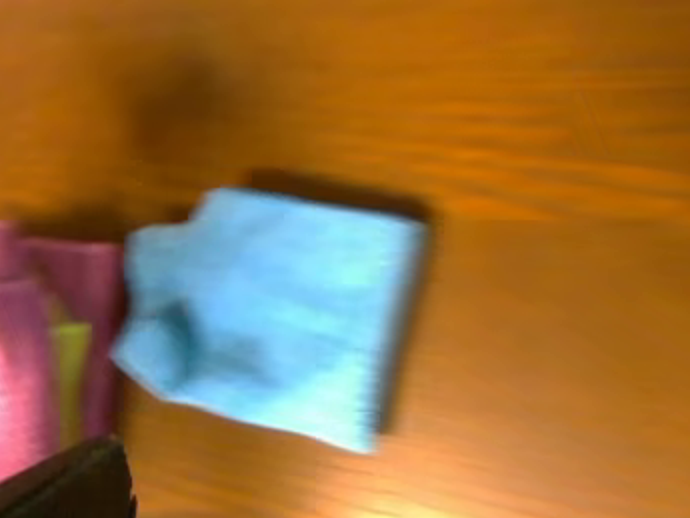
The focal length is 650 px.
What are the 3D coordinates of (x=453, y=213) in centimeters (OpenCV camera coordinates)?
(6.4, -2.7, 37.4)

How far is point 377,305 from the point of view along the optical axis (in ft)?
1.139

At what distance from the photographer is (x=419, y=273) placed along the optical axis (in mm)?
375

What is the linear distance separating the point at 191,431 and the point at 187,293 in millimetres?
87

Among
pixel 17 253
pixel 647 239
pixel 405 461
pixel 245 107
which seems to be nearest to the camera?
pixel 647 239

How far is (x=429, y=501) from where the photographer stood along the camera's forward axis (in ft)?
1.136

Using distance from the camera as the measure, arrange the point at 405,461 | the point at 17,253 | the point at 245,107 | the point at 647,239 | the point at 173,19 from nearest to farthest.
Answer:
the point at 647,239
the point at 405,461
the point at 17,253
the point at 245,107
the point at 173,19

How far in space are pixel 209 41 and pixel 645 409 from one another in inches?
14.72

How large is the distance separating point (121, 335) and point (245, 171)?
133 millimetres

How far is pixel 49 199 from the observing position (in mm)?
501

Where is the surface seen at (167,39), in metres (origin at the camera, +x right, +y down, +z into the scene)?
(-0.126, -0.159, 0.490)

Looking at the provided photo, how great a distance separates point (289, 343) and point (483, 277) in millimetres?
113

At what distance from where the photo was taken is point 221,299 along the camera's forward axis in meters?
0.386

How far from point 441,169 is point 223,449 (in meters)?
0.213

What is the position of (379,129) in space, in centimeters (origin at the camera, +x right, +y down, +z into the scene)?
(2.2, -8.1, 40.5)

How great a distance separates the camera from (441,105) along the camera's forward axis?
1.284 ft

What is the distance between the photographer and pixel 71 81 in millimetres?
518

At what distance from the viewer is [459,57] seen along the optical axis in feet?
1.290

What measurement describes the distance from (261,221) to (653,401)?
234 millimetres

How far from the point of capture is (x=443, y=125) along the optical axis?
38.8cm

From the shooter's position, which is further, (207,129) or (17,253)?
(207,129)

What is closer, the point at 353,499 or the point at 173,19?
the point at 353,499

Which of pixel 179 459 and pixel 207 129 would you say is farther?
pixel 207 129
